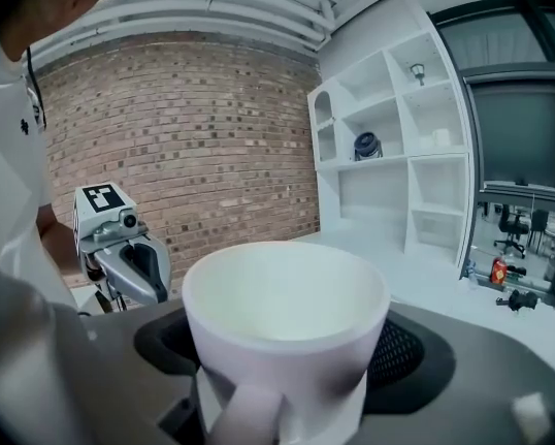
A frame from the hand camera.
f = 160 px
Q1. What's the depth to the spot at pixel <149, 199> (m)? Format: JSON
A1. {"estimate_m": 0.819}

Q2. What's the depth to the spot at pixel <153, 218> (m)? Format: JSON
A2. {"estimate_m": 0.845}

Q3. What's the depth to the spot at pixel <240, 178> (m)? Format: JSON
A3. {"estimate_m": 1.073}

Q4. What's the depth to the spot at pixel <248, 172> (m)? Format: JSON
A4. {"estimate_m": 1.091}

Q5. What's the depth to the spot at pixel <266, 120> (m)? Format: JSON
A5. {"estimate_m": 1.086}

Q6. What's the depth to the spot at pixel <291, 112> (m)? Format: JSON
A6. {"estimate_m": 1.164}

